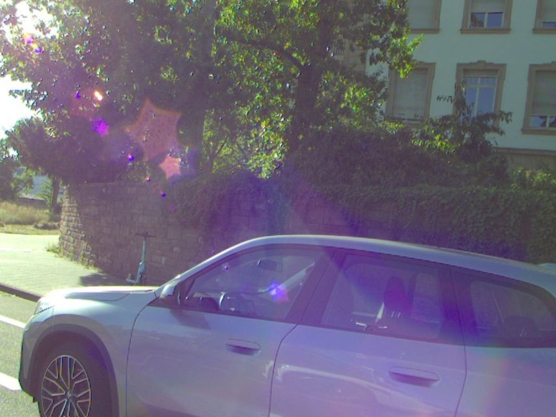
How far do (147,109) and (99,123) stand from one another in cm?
239

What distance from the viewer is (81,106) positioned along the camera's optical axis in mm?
18651

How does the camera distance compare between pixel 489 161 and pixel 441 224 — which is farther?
pixel 489 161

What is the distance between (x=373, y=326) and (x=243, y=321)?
844 millimetres

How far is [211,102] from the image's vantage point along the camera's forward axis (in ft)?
53.6

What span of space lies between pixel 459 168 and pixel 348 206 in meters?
2.05

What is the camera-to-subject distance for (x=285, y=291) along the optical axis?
5.19 metres

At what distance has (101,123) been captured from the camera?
54.6 ft

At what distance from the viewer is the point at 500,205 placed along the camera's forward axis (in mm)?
9870

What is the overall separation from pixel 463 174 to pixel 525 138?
67.8 ft

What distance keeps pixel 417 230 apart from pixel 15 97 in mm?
13492

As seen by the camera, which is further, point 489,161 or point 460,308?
point 489,161

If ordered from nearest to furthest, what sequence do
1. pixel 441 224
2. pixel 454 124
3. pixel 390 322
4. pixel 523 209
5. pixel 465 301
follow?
pixel 465 301
pixel 390 322
pixel 523 209
pixel 441 224
pixel 454 124

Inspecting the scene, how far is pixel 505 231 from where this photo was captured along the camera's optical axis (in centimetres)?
981

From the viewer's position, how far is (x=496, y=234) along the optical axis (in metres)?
9.84

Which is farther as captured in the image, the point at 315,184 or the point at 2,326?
the point at 315,184

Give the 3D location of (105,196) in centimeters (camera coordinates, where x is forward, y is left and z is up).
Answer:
(1732, 481, 34)

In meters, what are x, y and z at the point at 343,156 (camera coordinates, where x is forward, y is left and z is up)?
(12.06, -1.17, 0.91)

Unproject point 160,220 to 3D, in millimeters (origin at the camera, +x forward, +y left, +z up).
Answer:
(14843, 2805, -271)

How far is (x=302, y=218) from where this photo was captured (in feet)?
39.0

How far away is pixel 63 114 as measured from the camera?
19.2m

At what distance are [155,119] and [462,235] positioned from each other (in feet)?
24.1

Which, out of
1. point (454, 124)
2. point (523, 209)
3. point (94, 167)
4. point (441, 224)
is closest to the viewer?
point (523, 209)
